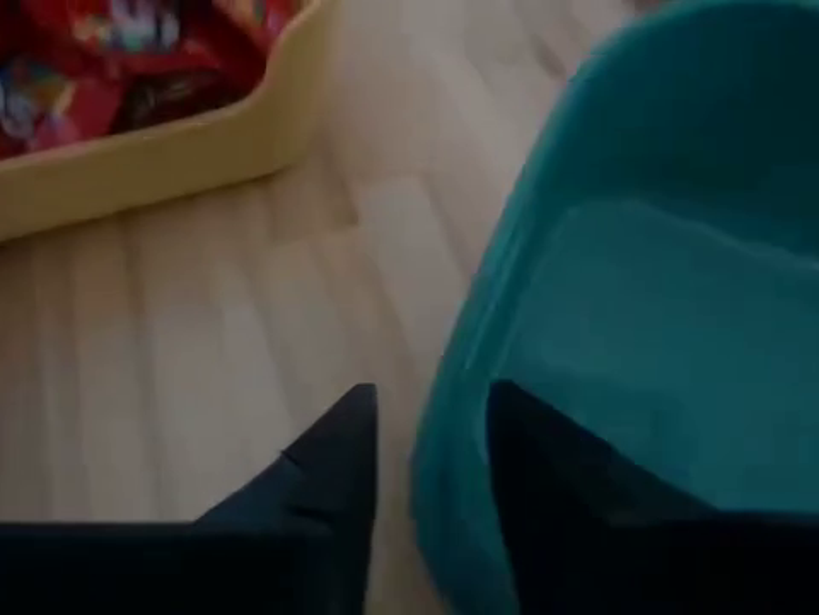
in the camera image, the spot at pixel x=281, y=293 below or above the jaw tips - Above.
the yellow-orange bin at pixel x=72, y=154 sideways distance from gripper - Left by 7.7 cm.
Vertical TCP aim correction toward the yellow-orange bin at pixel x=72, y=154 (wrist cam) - Up.
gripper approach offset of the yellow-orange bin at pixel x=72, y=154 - 3.3 cm.
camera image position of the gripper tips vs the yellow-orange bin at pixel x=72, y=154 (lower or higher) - Lower.
